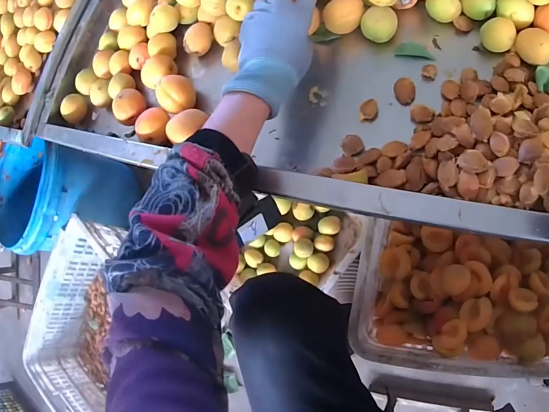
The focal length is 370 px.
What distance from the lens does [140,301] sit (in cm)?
22.9

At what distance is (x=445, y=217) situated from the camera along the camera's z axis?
0.290m

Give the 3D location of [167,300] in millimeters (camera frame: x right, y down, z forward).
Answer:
(-76, 66, 240)

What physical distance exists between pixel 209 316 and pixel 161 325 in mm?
65

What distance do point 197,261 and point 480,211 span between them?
0.771 feet

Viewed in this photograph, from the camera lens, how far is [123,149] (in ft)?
1.445

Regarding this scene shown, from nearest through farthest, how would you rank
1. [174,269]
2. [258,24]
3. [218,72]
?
[174,269]
[258,24]
[218,72]

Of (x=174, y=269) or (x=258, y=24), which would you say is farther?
(x=258, y=24)

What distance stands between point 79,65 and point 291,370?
1.962 feet

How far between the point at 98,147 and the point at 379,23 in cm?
39.9

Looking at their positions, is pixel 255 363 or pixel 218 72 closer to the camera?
pixel 255 363

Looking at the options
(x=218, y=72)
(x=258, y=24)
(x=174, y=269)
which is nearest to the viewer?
(x=174, y=269)

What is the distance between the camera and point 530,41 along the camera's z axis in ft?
0.961

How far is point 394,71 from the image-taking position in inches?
15.64

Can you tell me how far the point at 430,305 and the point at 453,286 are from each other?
0.047m

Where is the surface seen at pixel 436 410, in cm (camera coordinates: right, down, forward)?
(31.0, 44.7, 62.8)

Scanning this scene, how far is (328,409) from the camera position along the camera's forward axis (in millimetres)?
342

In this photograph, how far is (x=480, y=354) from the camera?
43.6cm

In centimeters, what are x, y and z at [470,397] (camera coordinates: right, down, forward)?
(38.5, 42.5, 61.7)

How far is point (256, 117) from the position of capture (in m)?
0.338

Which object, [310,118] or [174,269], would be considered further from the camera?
[310,118]

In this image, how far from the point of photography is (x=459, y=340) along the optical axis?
43.5 centimetres

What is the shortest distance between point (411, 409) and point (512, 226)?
56.7 centimetres
